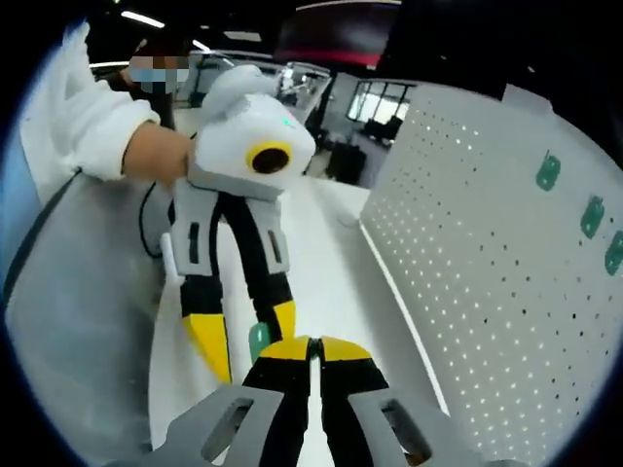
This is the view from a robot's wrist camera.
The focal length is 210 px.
point (363,217) depth value (mm): 494
point (460,299) depth value (mm): 223
point (458,367) depth value (mm): 195
point (348,107) depth value (mm): 4378
point (434,282) depth value (mm): 274
point (352,290) depth value (mm): 339
